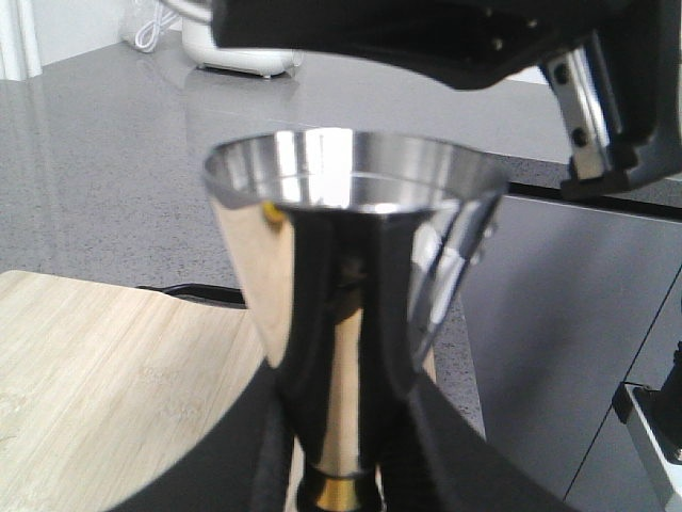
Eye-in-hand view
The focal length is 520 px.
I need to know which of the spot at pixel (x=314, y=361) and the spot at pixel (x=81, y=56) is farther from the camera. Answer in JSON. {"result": "spot at pixel (x=81, y=56)"}
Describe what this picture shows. A shiny, cone-shaped metal cup is seen up close among dark gripper parts, with a pale wooden board on a grey speckled counter behind it.
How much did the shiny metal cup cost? I can't tell its price from the photo.
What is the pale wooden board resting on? The grey speckled countertop.
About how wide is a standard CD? A standard CD is about 12 centimetres across.
